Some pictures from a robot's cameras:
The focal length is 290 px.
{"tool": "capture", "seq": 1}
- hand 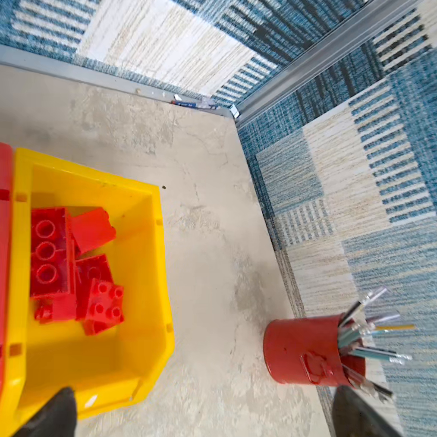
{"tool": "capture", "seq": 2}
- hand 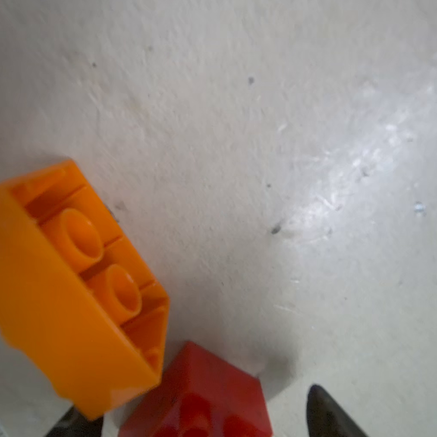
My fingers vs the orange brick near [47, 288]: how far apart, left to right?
0.029 metres left.
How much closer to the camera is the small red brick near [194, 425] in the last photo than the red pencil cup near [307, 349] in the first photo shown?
0.321 metres.
